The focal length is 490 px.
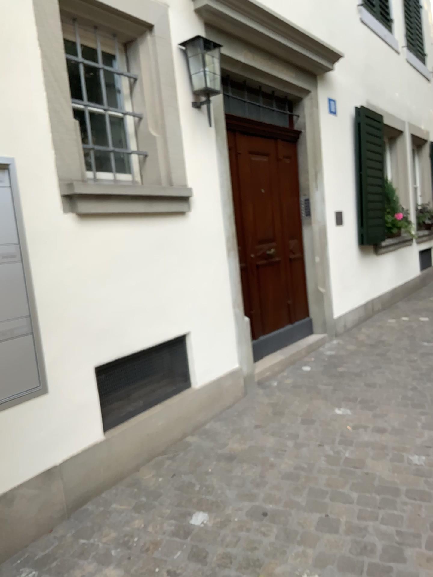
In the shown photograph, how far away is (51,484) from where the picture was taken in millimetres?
2166

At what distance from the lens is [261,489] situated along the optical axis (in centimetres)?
229

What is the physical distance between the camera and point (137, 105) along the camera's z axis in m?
2.97

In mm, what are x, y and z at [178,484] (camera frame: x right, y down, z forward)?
(-184, 997, 2391)

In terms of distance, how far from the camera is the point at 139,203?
107 inches

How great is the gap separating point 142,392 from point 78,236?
1010mm

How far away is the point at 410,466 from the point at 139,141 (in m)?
2.34

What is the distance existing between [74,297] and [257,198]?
7.56ft

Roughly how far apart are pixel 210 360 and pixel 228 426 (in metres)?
0.48

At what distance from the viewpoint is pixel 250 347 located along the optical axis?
4047mm

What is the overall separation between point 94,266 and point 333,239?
3.06m

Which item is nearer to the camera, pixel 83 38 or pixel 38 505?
pixel 38 505

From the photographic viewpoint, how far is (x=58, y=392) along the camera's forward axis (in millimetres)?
2252

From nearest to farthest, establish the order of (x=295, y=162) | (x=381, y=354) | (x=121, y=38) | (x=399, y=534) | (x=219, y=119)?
(x=399, y=534) < (x=121, y=38) < (x=219, y=119) < (x=381, y=354) < (x=295, y=162)

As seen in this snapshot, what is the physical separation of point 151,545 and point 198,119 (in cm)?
254

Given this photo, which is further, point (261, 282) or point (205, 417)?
point (261, 282)

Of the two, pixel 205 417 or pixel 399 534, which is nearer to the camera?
pixel 399 534

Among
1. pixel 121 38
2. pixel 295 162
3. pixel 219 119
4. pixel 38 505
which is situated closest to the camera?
pixel 38 505

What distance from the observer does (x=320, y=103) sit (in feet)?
15.1

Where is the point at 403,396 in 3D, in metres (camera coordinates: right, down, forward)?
(1.27, 0.78, 3.29)

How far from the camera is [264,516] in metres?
2.08

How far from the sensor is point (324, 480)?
2.32 meters

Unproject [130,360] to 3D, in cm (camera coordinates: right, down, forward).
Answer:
(-47, 44, 272)
